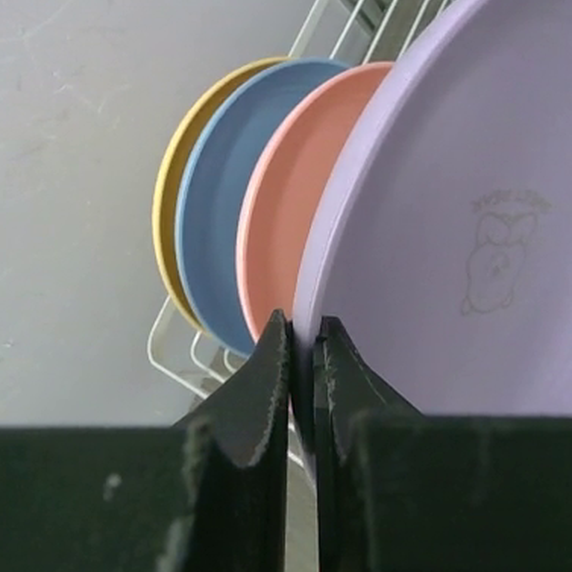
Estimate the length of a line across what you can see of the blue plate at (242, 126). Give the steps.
Real size ≈ 15.8 cm
Edges: (198, 318), (284, 62)
Apparent size = √((284 − 198)² + (318 − 62)²) = 270 px
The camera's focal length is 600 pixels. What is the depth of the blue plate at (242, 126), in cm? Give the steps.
Depth = focal length × real size / apparent size = 600 × 15.8 / 270 = 35.1 cm
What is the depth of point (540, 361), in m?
0.23
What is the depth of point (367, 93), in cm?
33.6
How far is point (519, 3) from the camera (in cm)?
15.3
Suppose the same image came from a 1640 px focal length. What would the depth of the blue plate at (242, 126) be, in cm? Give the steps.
Depth = focal length × real size / apparent size = 1640 × 15.8 / 270 = 96.0 cm
